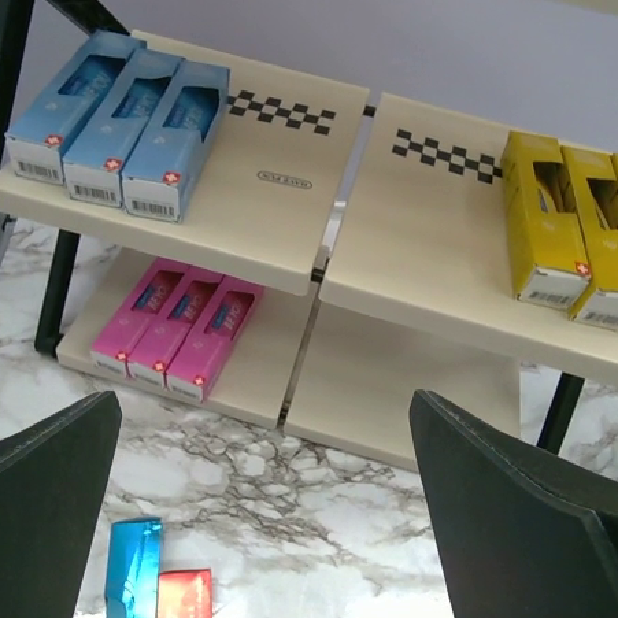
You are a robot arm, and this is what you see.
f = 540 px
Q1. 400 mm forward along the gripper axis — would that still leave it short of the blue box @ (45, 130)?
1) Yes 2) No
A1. 2)

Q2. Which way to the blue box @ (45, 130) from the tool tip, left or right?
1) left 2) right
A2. 1)

